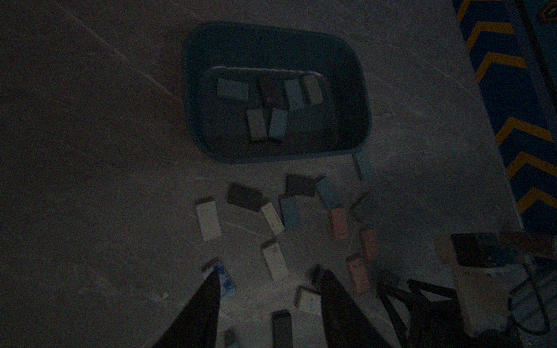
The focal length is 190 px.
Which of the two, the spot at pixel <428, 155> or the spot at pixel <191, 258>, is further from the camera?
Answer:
the spot at pixel <428, 155>
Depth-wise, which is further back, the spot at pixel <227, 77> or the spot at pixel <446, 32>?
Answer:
the spot at pixel <446, 32>
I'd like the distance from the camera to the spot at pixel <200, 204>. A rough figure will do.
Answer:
251 mm
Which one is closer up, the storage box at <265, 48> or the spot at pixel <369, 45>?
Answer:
the storage box at <265, 48>
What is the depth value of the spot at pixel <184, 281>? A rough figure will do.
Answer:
242 mm
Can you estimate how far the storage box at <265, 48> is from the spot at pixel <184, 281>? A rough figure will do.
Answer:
309 mm
